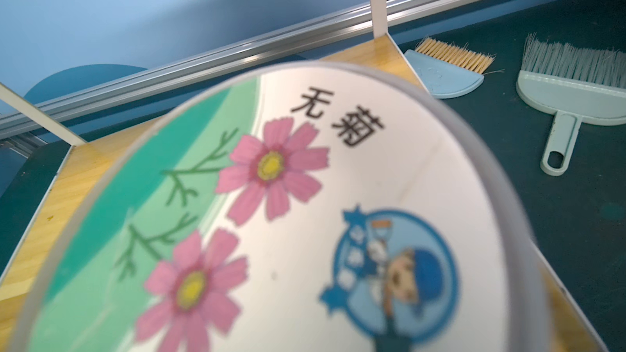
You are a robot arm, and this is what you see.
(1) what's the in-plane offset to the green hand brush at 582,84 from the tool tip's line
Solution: 31.3 centimetres to the right; 1.8 centimetres up.
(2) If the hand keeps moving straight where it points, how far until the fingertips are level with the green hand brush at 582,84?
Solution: About 24.8 centimetres.
